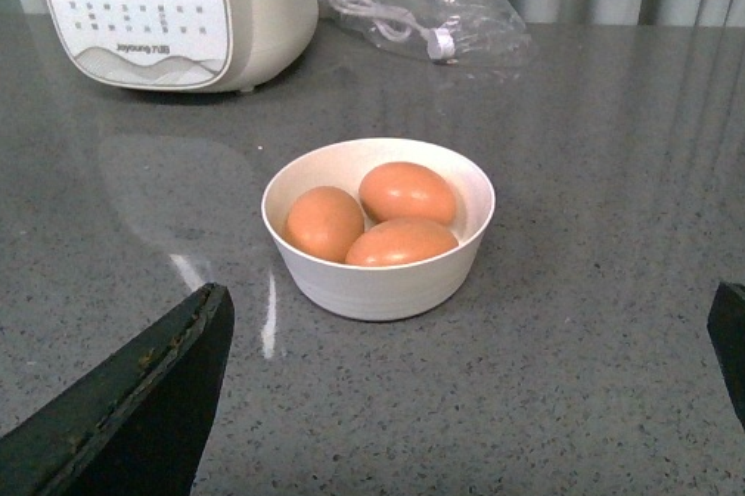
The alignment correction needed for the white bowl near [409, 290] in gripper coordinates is 1.0 cm left and 11.4 cm down.
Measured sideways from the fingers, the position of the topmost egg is 1.6 cm left.
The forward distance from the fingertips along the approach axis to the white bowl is 13.0 cm.
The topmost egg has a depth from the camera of 32.7 cm.
